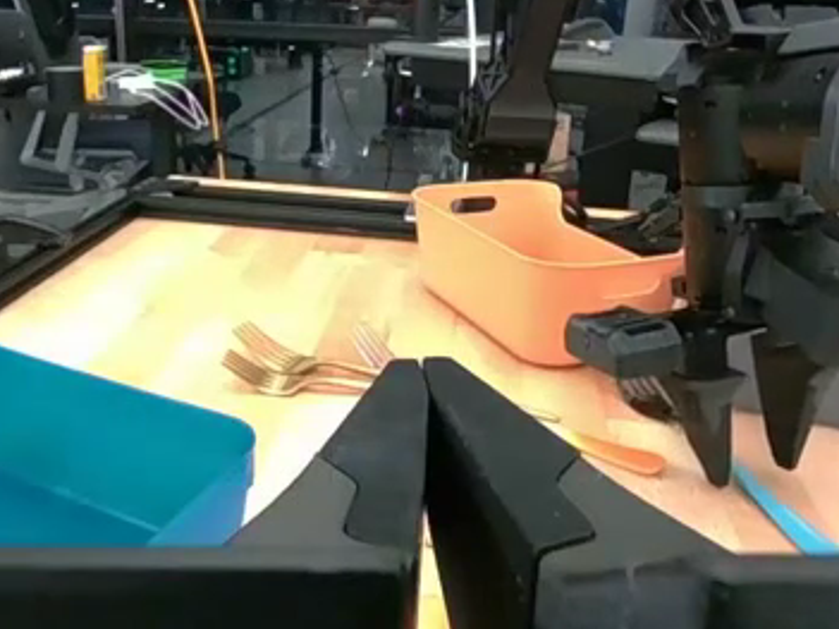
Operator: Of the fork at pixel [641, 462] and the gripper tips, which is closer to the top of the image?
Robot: The gripper tips are nearer the top of the image than the fork at pixel [641, 462].
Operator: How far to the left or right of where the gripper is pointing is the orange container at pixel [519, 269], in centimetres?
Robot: 10.3 centimetres right to line up with the orange container at pixel [519, 269].
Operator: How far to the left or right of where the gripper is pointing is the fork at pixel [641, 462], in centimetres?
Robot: 15.0 centimetres right to line up with the fork at pixel [641, 462].
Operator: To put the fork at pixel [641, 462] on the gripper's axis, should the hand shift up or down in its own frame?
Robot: To aim directly at the fork at pixel [641, 462], the end effector must shift, in its own frame, down.
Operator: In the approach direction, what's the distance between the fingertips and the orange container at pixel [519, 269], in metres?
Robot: 0.374 metres.
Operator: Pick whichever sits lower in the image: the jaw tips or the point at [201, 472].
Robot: The point at [201, 472] is lower in the image.
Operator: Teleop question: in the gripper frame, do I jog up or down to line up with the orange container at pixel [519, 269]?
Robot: In the gripper's own frame, the vertical direction toward the orange container at pixel [519, 269] is down.
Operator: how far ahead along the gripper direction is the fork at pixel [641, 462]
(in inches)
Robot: About 10.1 inches.
